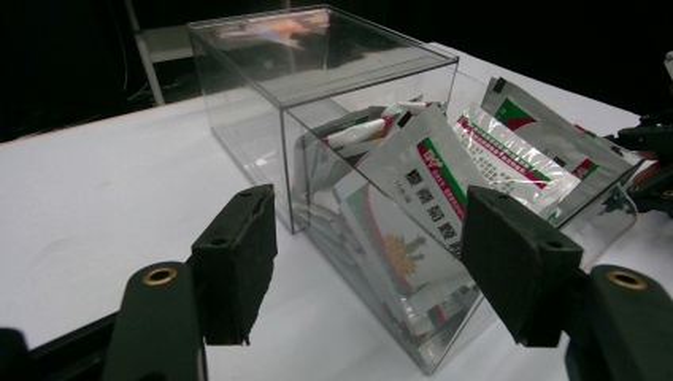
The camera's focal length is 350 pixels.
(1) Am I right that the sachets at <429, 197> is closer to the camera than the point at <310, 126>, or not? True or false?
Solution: true
